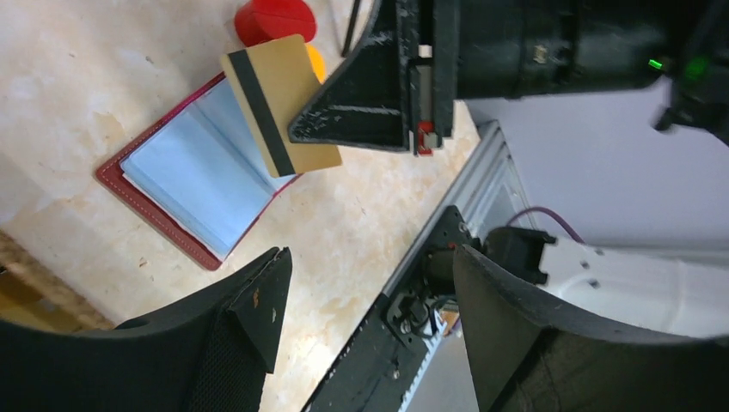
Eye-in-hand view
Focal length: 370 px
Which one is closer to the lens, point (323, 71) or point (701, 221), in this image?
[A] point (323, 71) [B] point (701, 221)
A
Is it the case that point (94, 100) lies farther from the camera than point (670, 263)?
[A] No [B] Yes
A
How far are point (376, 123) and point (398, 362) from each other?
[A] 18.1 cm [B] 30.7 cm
B
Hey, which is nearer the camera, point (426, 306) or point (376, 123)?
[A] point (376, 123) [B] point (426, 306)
A
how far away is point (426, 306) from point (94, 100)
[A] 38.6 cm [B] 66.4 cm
A
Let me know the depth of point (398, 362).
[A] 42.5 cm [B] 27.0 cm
A
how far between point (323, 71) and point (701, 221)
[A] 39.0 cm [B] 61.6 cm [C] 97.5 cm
B
